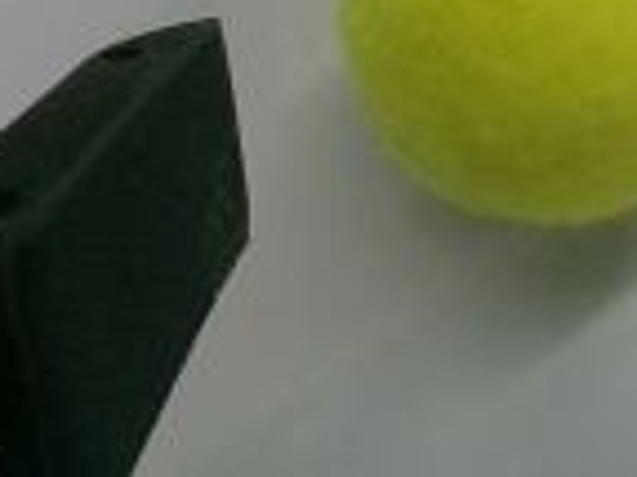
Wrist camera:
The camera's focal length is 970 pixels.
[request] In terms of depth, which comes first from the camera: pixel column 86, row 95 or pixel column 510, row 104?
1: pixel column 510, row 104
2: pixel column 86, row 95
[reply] 2
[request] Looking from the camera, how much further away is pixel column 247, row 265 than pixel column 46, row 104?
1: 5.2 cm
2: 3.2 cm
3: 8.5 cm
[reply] 3
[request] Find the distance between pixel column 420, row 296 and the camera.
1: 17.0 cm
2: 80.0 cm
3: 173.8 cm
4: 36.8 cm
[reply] 1
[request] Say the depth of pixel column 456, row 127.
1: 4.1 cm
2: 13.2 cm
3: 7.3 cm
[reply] 2
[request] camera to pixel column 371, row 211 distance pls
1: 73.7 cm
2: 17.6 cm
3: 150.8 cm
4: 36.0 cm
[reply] 2
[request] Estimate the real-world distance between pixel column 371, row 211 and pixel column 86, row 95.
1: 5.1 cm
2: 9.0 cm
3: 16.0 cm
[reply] 2
